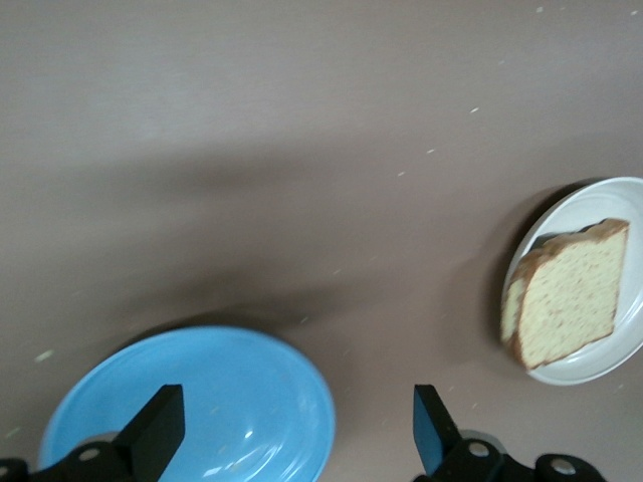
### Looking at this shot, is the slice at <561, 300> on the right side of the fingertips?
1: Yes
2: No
1

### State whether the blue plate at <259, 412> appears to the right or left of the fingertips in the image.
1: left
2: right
1

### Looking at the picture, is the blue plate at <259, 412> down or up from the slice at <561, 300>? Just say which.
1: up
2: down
2

